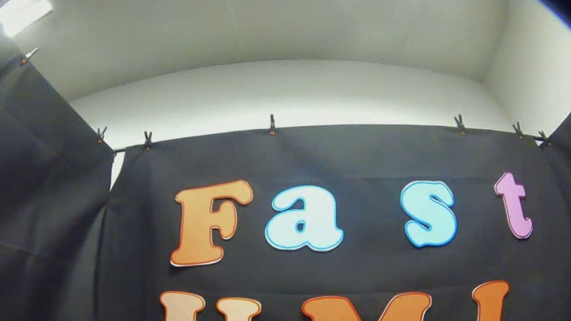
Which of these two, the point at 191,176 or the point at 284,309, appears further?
the point at 191,176

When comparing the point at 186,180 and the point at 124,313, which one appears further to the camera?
the point at 186,180

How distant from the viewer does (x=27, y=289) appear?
0.366m

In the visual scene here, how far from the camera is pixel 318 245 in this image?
0.736m

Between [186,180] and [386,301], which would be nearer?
[386,301]

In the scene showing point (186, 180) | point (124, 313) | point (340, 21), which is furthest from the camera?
point (340, 21)

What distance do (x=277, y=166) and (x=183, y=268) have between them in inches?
19.76

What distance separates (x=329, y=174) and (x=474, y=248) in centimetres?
58.5

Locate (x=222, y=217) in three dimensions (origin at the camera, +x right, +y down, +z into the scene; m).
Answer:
(-0.203, 0.205, 0.814)

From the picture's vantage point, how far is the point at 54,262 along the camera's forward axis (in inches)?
20.11

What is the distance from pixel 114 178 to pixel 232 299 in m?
0.812

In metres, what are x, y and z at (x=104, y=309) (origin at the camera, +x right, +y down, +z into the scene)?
(-0.587, 0.524, 0.579)

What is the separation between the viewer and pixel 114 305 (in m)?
0.599

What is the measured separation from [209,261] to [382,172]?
663mm

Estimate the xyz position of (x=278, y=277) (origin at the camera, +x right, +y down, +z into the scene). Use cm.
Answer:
(-1.3, 37.2, 67.9)

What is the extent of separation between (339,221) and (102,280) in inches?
32.61

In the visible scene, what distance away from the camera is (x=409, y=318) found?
55.5 cm

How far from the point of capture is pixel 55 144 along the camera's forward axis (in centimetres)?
68.0

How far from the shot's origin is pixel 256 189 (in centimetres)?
86.5

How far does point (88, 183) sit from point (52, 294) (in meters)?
0.528

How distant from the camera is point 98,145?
3.239ft

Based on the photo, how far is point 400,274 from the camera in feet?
2.143

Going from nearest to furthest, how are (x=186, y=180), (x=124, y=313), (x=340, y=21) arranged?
1. (x=124, y=313)
2. (x=186, y=180)
3. (x=340, y=21)
